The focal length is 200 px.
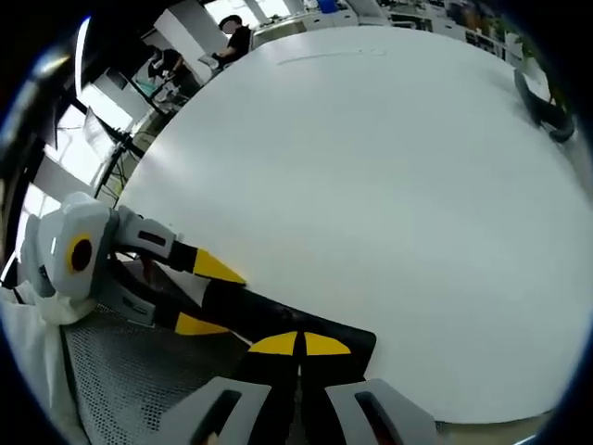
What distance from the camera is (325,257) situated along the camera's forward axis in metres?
0.155

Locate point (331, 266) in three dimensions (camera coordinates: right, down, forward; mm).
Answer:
(26, 22, 151)

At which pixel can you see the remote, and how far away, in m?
[269,315], 0.146 m

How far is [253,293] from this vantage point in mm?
159

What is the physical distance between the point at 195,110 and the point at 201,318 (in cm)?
59.9

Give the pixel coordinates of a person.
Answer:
(243, 39)

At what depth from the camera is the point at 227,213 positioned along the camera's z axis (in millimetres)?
211

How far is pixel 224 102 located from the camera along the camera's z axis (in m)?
0.370

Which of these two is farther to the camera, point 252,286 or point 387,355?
point 252,286

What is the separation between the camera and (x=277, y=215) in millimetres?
185

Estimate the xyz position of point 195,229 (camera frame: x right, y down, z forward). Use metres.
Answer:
(-0.132, -0.012, 0.225)

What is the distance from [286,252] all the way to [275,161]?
0.370ft

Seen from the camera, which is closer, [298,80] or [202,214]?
[202,214]

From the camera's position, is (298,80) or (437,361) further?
(298,80)

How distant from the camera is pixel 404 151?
0.162m

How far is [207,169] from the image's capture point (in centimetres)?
26.6

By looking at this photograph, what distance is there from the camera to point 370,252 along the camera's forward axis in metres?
0.144

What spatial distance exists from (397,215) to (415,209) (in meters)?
0.017

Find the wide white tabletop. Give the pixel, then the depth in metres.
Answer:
(371, 185), 0.162 metres

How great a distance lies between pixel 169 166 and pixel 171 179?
0.227 ft
